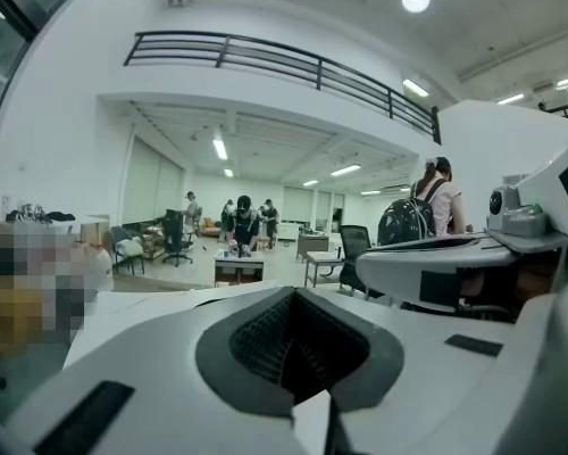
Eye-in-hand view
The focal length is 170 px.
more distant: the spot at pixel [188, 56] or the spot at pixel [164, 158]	The spot at pixel [164, 158].
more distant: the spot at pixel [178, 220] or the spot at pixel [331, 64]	The spot at pixel [178, 220].
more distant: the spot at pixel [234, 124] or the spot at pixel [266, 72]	The spot at pixel [234, 124].
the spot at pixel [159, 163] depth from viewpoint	3.76m.
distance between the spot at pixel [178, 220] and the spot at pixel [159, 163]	1.98m.
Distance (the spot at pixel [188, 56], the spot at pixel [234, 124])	1.31m.
